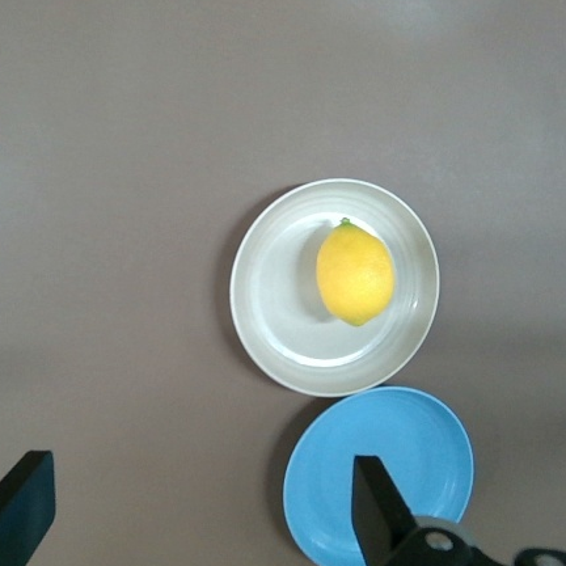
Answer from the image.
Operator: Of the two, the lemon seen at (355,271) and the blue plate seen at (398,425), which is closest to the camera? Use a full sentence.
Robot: Comparing how far the lemon seen at (355,271) and the blue plate seen at (398,425) are from the camera, the nearer is the lemon.
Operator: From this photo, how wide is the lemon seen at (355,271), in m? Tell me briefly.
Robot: In reality, the lemon seen at (355,271) is 0.072 m wide.
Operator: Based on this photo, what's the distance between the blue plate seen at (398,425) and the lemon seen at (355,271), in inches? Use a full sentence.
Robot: As the crow flies, the blue plate seen at (398,425) to the lemon seen at (355,271) is 7.4 in.
